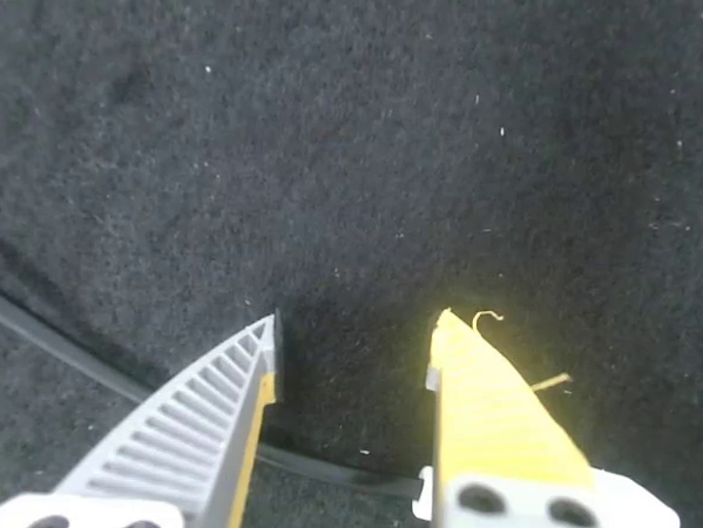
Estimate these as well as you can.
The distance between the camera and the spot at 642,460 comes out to 137 mm.
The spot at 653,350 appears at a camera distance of 135 mm.
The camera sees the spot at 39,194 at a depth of 119 mm.
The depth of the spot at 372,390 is 131 mm.
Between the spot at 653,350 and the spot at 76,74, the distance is 151 mm.
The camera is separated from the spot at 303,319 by 127 mm.
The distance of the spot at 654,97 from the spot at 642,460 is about 90 mm.
